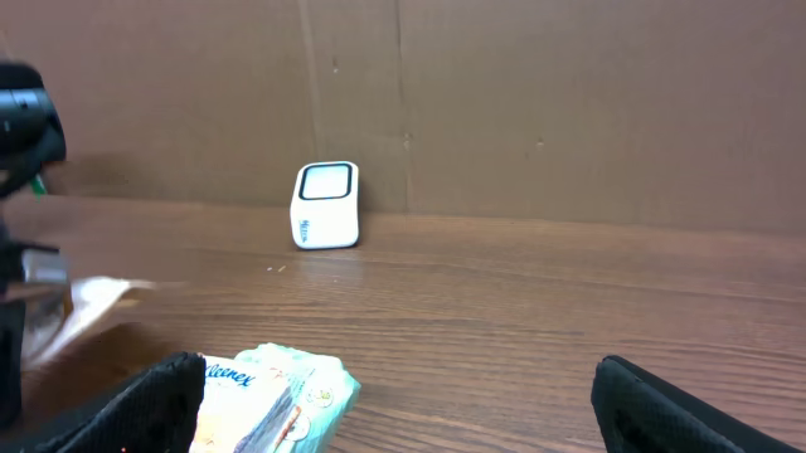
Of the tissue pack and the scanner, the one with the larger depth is the scanner.
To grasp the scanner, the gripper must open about 9.1 centimetres.
